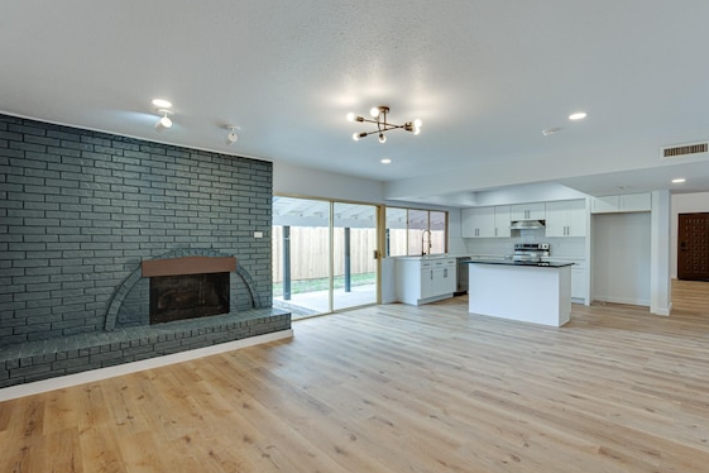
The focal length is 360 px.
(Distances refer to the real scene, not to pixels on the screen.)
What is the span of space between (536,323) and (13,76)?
20.7 feet

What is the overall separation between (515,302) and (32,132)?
20.8ft

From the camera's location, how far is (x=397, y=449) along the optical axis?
2.19 metres

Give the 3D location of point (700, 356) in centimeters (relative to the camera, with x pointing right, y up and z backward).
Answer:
(379, -131, -372)

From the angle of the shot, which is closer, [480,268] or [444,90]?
[444,90]

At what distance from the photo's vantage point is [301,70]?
2.50m

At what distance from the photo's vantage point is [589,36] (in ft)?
6.55

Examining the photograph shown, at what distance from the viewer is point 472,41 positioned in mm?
2074

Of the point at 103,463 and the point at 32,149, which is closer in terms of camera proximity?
the point at 103,463

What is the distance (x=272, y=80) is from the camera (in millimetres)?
2671

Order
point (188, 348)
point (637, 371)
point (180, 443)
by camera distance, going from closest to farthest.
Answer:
point (180, 443) < point (637, 371) < point (188, 348)

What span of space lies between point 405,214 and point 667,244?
4.65m

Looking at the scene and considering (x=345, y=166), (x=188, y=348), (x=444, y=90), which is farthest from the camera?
(x=345, y=166)

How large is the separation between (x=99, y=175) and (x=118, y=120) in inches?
29.1

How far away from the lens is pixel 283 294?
594 cm

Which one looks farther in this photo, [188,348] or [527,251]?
[527,251]

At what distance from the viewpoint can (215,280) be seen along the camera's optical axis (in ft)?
15.9

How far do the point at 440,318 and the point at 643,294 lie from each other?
166 inches

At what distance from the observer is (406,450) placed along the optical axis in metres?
2.17

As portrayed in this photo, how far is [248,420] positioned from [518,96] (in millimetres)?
3256

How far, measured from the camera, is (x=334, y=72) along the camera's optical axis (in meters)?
2.52

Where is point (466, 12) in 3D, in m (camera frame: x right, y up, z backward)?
(0.57, 1.14, -1.81)

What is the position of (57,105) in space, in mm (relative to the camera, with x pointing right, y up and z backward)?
(-2578, 1135, -3249)
